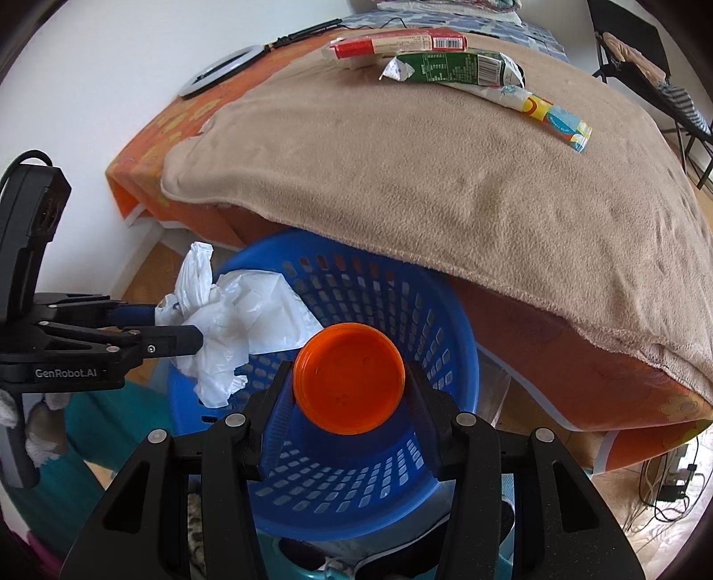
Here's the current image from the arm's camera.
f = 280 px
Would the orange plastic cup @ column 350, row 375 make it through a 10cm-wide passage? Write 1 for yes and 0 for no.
1
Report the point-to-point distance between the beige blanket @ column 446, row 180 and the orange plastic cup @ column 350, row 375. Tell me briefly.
That's roughly 13.0cm.
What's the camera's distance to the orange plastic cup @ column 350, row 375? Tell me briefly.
It's about 11.0cm away.
